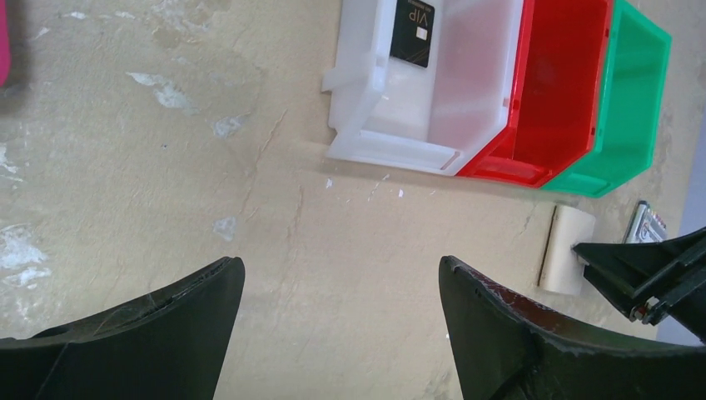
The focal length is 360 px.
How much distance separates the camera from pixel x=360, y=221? 30.4 centimetres
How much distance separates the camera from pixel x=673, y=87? 56.5 centimetres
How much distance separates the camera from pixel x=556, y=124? 35.0 centimetres
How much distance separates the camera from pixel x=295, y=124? 26.6 centimetres
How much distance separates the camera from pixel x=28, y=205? 19.6 centimetres
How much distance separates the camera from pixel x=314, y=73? 26.9 centimetres
